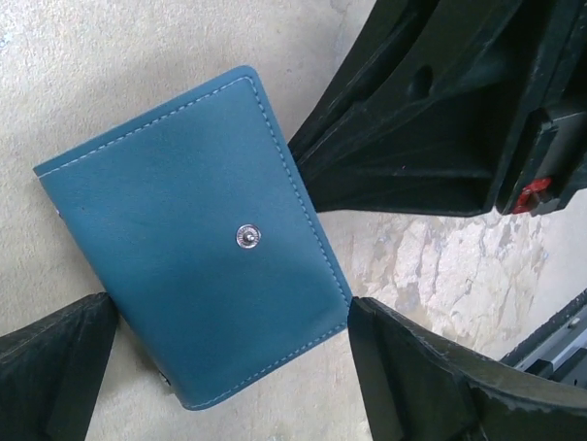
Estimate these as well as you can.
The distance from the camera to the small metal snap stud @ 247,237 is 14 cm.
